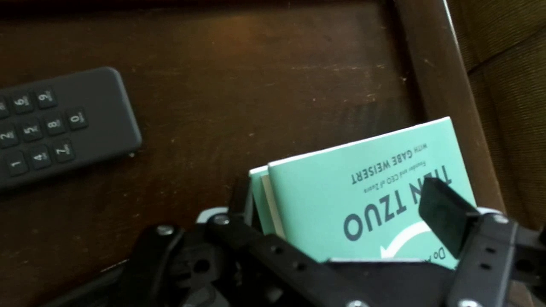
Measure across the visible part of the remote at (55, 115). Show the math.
True size ≈ 4.4 cm
Endpoints: (45, 79), (72, 169)
Apparent size = √((72 - 45)² + (169 - 79)²) = 94 px
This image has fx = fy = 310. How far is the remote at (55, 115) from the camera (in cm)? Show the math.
Distance = focal length · true size / apparent size = 310 · 4.4 / 94 = 14.5 cm
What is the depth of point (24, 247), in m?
0.158
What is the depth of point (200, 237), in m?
0.113
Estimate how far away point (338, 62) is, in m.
0.236
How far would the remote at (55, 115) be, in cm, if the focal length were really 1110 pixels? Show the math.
Distance = focal length · true size / apparent size = 1110 · 4.4 / 94 = 52.0 cm
